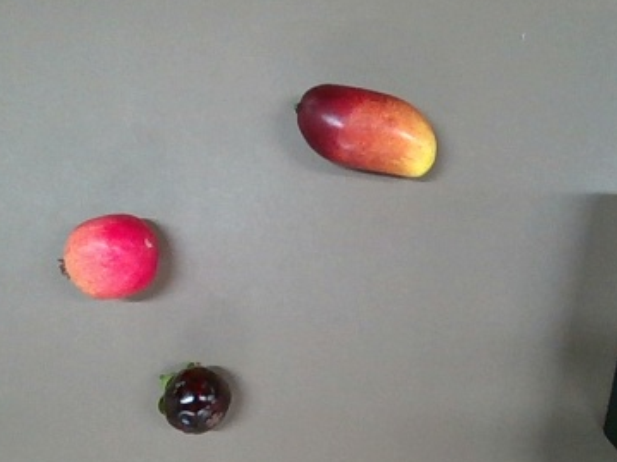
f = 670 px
If the image were flipped top to bottom before planning, on which side, left or right, would the pinkish-red round fruit at [110, 253] appear?
Answer:
left
In a selfie-style mirrored version of this photo, is the dark round fruit at [195, 402] on the right side?
Answer:
yes
If the image were rotated 180 degrees, which side would the dark round fruit at [195, 402] be on, right or left?
Answer:
right
